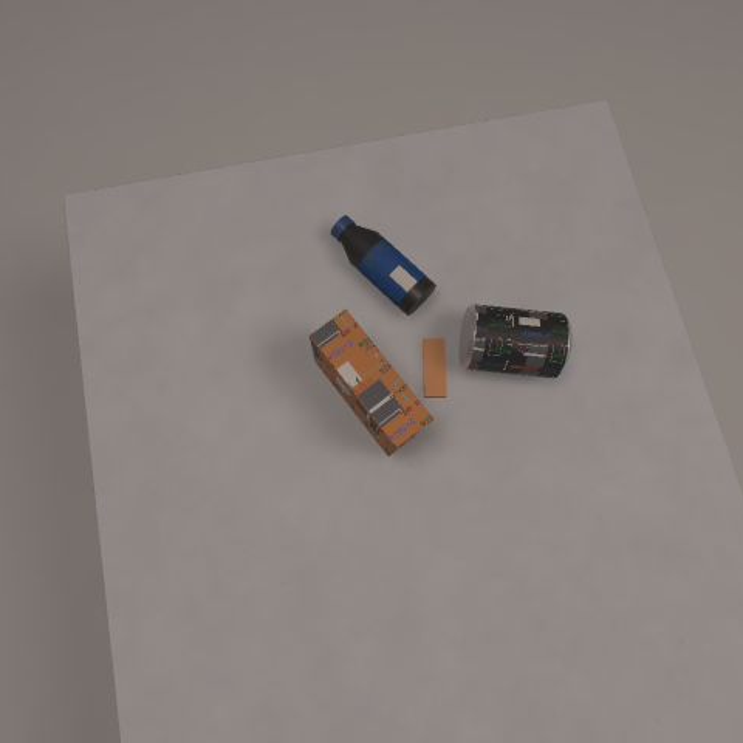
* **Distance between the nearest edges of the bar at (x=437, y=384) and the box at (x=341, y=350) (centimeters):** 3
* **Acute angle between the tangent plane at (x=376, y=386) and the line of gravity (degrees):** 90
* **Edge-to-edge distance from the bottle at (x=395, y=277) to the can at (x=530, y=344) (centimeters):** 5
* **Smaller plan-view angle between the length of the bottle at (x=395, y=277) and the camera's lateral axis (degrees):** 44
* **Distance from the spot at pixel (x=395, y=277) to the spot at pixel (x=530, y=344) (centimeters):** 17
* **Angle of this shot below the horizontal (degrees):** 77
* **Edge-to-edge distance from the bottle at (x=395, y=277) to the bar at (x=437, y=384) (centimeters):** 3
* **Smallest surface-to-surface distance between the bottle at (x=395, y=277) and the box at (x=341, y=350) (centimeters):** 7
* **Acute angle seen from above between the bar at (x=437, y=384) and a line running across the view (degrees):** 90
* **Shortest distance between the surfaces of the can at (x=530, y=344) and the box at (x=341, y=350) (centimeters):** 8
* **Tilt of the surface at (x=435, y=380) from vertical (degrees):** 90
